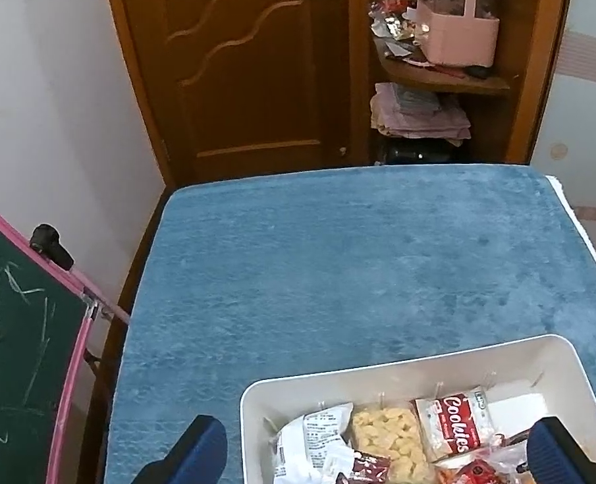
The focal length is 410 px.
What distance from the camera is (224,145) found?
1690mm

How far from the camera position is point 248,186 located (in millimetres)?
685

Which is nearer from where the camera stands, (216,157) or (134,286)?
(134,286)

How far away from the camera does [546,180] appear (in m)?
0.618

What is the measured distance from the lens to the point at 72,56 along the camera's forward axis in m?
1.049

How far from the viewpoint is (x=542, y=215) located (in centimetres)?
55.5

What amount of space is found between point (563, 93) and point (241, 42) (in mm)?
1083

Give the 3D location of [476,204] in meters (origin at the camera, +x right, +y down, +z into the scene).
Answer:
(0.273, -0.065, 0.587)

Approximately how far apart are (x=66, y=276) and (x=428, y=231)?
25.65 inches

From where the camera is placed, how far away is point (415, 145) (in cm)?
119.2

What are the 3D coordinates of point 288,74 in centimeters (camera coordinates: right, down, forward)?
(-5.8, -64.0, 145.4)

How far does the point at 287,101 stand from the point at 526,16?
0.999 m

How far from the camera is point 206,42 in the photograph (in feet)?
4.473

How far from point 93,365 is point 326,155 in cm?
120.0

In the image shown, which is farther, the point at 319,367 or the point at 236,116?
the point at 236,116

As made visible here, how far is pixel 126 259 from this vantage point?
4.754 feet

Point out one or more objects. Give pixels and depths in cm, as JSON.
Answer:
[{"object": "blue-covered table", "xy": [362, 273], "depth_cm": 51.5}, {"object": "yellow puff pack", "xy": [390, 445], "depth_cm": 31.9}, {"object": "white bin", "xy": [562, 365], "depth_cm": 31.7}, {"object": "wooden door", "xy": [243, 17], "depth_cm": 129.4}]

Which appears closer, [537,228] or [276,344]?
[276,344]
